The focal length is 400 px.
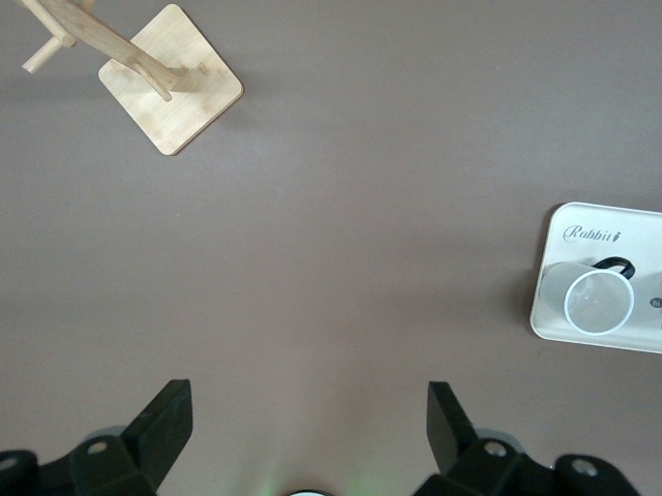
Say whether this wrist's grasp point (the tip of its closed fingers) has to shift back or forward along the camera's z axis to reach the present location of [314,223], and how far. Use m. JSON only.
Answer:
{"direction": "forward", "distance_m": 0.466}

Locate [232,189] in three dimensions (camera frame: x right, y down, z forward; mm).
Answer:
(-159, -98, 626)

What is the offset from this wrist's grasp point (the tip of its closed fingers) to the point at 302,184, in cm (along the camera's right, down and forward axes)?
(-3.9, -16.7, 45.8)

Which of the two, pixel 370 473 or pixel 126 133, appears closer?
pixel 126 133

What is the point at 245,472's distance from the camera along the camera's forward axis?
698 millimetres

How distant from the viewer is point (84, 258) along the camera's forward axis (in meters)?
0.65

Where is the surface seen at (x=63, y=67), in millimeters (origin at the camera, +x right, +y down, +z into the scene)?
(-412, -281, 605)

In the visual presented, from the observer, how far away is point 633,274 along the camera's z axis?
57.4 cm

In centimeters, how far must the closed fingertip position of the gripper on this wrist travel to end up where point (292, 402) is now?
55.0

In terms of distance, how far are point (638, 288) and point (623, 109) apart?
11.04 inches

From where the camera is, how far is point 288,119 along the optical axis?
608mm

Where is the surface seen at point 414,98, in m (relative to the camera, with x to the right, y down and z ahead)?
(0.120, -0.230, 0.599)

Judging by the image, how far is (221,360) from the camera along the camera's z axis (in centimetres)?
66.8

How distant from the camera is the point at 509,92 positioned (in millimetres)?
593

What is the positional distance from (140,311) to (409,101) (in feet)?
1.78

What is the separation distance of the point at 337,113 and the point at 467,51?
21.0 centimetres

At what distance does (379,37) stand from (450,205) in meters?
0.27

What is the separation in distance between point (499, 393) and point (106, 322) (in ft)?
2.18

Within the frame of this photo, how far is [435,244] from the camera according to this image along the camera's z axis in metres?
0.63

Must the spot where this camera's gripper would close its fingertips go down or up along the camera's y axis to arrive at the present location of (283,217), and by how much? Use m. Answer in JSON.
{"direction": "up", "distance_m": 0.117}

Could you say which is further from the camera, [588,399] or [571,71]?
[588,399]

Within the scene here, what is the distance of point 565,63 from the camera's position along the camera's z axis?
585 mm

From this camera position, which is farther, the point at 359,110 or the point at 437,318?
the point at 437,318

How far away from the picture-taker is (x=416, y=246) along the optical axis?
0.63 metres

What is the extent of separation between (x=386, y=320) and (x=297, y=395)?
0.20 meters
